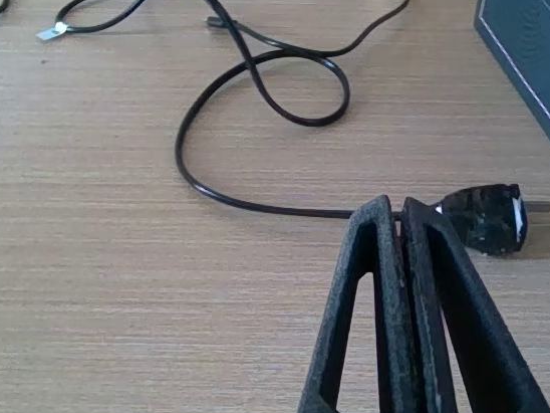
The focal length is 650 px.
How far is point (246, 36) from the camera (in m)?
0.419
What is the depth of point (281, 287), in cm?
28.4
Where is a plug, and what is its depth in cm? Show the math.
Pixel: (485, 210)
Opposite edges: (464, 189), (525, 238)
Size in pixels = sqrt((525 - 464)^2 + (238 - 189)^2) = 78 px
Physical size: about 3.5 cm
Distance from the camera = focal length * physical size / size in pixels = 650 * 3.5 / 78 = 29.2 cm
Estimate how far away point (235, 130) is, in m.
0.355
